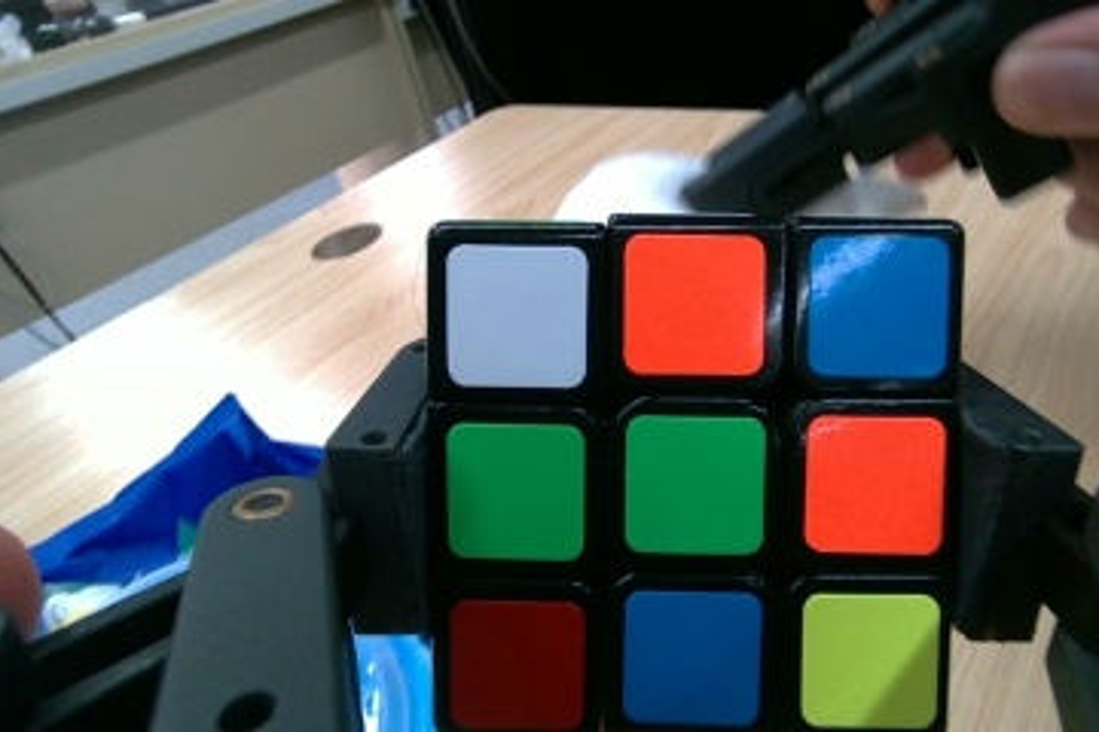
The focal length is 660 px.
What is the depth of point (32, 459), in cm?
31.1
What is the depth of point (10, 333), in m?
1.244
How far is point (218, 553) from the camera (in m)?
0.063
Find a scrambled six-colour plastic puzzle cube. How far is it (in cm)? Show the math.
Position in the image: (694, 364)
Opposite edges: (431, 471), (957, 471)
Size in the image = 957 - 431 = 526 px
Physical size ≈ 6.2 cm
Distance from the camera = focal length × physical size / size in the image = 660 × 6.2 / 526 = 7.8 cm
